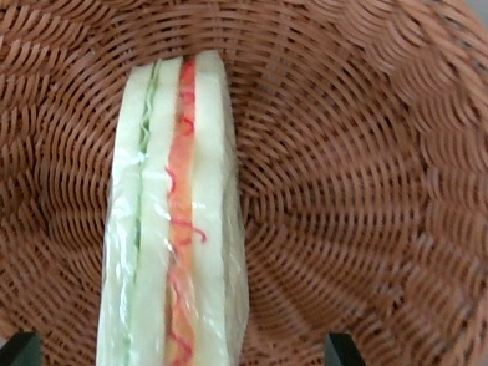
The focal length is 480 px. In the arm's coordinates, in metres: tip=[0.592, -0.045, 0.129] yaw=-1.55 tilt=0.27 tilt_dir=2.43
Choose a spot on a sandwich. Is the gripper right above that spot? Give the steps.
Sandwich: pixel (172, 254)
Where the gripper would land: (197, 310)
Error right in the picture ≈ -0.012 m
Error up in the picture ≈ 0.018 m
Picture right, in the arm's axes = (cos(yaw), sin(yaw)) = (cos(-1.55), sin(-1.55)) = (0.021, -1.000)
Picture up, in the arm's axes = (-sin(yaw), cos(yaw)) = (1.000, 0.021)
Move = error right × picture right + error up × picture up = -0.012 × (0.021, -1.000) + 0.018 × (1.000, 0.021) = (0.018, 0.012) m
Goal = tip + move = (0.592, -0.045) + (0.018, 0.012) = (0.610, -0.033) m
Distance to move = √(0.018² + 0.012²) = 0.022 m
Lined up (within 0.02 m)? 0.022 ≥ 0.02, so no
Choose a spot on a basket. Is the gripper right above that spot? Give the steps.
Basket: pixel (392, 130)
Where the gripper would land: (197, 310)
Error right in the picture ≈ 0.078 m
Error up in the picture ≈ 0.047 m
Picture right, in the arm's axes = (cos(yaw), sin(yaw)) = (cos(-1.55), sin(-1.55)) = (0.021, -1.000)
Picture up, in the arm's axes = (-sin(yaw), cos(yaw)) = (1.000, 0.021)
Move = error right × picture right + error up × picture up = 0.078 × (0.021, -1.000) + 0.047 × (1.000, 0.021) = (0.049, -0.077) m
Goal = tip + move = (0.592, -0.045) + (0.049, -0.077) = (0.641, -0.122) m
Distance to move = √(0.049² + (-0.077)²) = 0.091 m
Lined up (within 0.02 m)? 0.091 ≥ 0.02, so no
